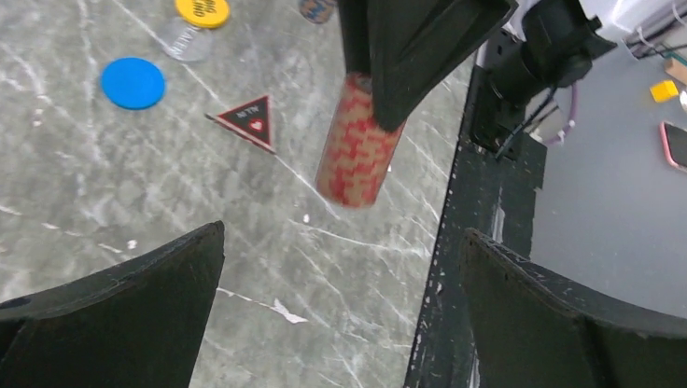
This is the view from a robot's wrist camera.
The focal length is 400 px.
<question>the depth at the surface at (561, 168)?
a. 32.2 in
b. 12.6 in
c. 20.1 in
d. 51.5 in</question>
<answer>c</answer>
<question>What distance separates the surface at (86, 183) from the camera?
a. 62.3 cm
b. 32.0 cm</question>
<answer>b</answer>
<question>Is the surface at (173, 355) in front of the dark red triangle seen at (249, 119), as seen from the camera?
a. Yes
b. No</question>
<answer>a</answer>
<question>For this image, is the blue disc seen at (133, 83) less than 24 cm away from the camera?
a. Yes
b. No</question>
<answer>b</answer>
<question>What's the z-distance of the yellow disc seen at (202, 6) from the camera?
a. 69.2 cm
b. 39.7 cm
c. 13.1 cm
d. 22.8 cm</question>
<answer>b</answer>
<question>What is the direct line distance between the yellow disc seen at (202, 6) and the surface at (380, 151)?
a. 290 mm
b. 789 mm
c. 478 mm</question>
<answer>a</answer>
